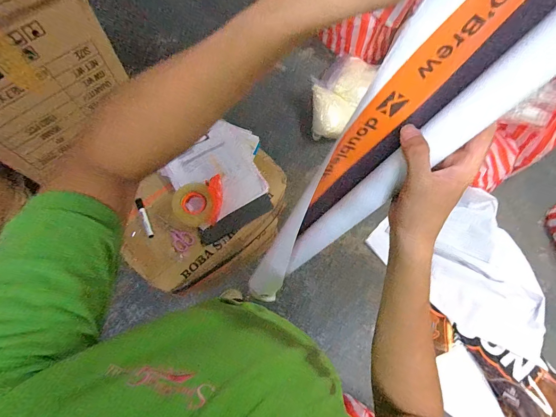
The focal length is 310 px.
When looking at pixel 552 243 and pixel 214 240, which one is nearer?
pixel 214 240

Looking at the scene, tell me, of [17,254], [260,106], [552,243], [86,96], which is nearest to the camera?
[17,254]

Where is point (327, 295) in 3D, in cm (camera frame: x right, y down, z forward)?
(24.0, 42.2, 153.3)

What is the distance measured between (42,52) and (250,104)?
568 mm

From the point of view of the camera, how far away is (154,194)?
3.294ft

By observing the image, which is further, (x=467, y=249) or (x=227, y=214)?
(x=467, y=249)

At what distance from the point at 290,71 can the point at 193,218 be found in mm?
571

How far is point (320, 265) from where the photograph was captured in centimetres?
155.1

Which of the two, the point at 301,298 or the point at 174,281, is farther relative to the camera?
the point at 301,298

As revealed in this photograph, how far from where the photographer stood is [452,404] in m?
1.424

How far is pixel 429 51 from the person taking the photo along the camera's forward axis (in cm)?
23.7

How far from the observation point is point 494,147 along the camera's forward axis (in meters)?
1.481

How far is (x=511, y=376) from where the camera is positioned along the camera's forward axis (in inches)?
55.71

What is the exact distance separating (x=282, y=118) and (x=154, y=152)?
2.882 feet

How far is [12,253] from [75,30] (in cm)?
69.3

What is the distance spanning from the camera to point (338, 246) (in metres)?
1.521

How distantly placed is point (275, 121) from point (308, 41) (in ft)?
0.901

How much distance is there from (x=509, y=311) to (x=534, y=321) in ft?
0.353

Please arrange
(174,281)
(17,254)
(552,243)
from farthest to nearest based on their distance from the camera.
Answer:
(552,243) → (174,281) → (17,254)

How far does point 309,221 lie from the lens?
44.8 centimetres

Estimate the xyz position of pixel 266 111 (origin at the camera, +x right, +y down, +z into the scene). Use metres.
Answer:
(-0.040, -0.337, 1.088)

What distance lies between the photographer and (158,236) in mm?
975

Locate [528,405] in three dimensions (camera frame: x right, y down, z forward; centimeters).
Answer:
(108.1, 85.3, 135.9)
